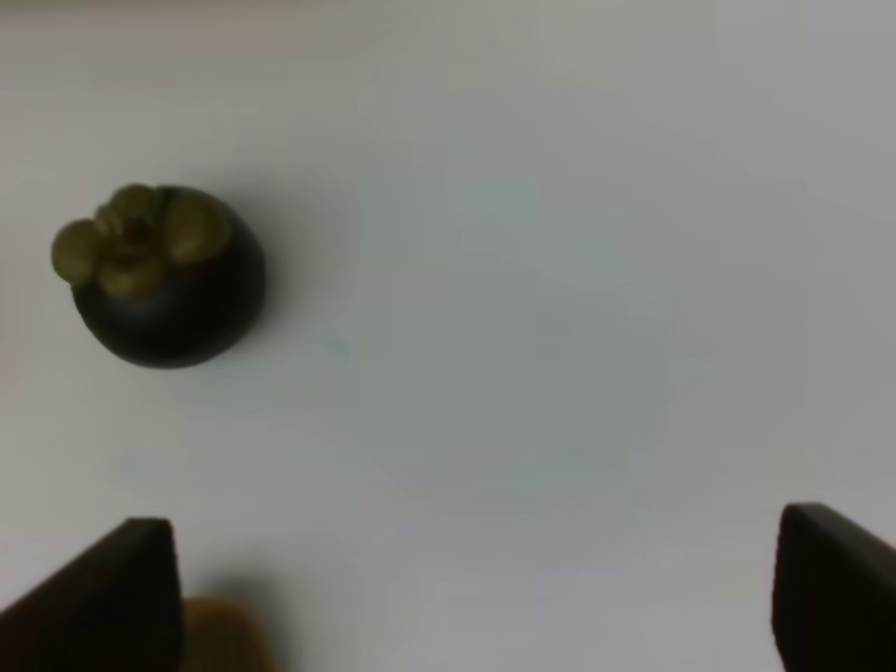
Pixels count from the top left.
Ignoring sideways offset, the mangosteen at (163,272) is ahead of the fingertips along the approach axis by 14.8 centimeters.
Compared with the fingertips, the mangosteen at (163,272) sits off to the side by 9.0 centimeters left.
